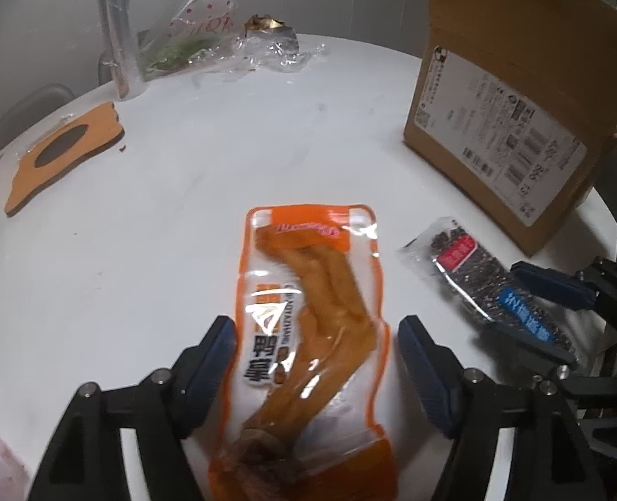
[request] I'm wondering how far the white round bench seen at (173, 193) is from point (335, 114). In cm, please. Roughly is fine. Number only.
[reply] 18
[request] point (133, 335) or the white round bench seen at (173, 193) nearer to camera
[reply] point (133, 335)
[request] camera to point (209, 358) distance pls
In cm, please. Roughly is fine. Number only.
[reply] 9
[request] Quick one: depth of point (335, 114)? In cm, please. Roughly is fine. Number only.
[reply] 26
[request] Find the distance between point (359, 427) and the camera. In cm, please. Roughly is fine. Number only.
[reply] 10
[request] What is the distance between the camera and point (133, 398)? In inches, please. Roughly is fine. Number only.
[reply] 3
